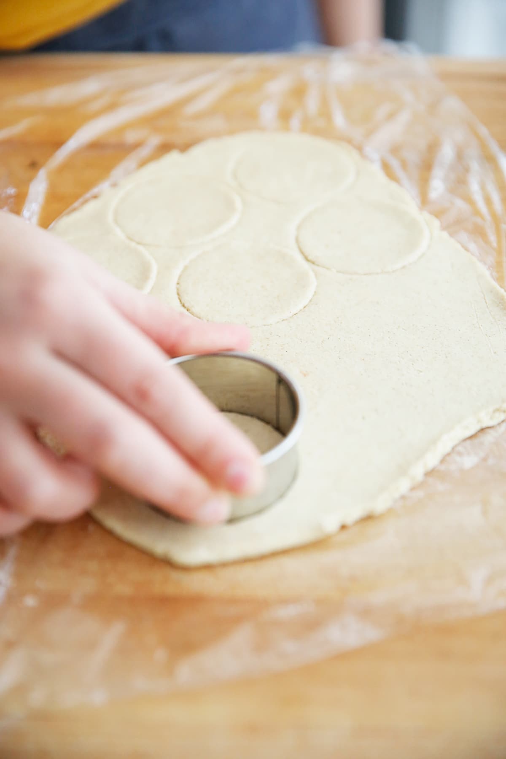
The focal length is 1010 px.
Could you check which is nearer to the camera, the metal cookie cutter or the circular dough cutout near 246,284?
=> metal cookie cutter
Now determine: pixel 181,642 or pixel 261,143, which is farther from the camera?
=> pixel 261,143
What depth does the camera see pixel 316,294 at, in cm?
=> 48.6
